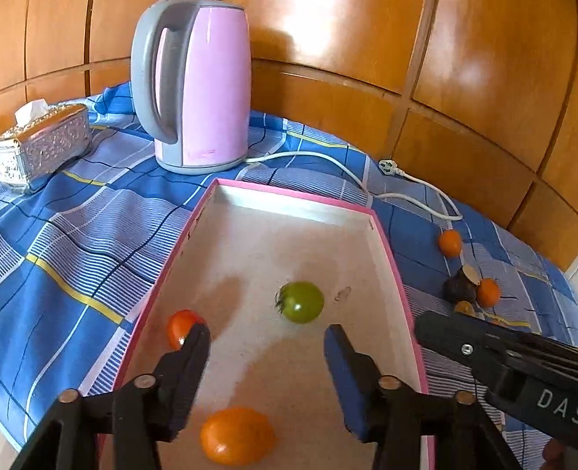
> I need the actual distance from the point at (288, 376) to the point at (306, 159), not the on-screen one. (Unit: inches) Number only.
13.7
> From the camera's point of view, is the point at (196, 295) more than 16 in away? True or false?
False
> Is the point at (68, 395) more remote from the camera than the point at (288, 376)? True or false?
False
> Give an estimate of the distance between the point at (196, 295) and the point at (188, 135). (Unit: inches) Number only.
8.4
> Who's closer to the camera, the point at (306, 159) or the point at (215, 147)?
point at (215, 147)
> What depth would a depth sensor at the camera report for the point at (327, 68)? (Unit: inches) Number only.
16.9
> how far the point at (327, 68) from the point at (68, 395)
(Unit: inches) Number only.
21.2
